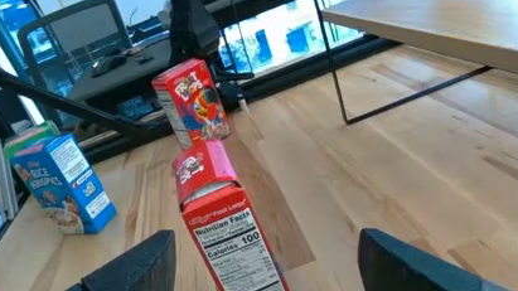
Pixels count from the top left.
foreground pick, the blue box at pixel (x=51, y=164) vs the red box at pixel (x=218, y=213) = red box
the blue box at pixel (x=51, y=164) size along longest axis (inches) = 5.0
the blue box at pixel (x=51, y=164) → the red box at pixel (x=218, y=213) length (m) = 0.309
